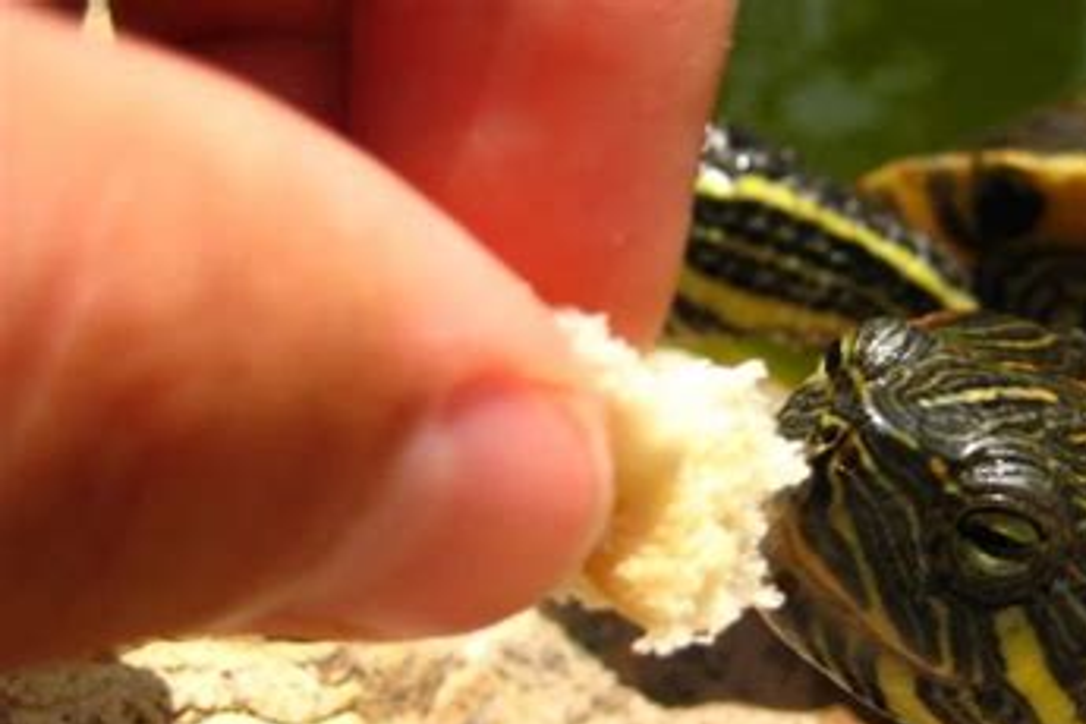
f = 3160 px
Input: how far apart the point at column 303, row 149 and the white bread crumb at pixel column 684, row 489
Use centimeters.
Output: 3.8 cm
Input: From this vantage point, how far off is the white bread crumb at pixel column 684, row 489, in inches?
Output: 6.8 in
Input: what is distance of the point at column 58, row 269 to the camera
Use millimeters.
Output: 137 mm
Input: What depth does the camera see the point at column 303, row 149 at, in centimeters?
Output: 14.2 cm
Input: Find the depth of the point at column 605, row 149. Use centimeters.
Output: 18.7 cm
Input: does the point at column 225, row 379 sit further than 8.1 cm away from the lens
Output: yes
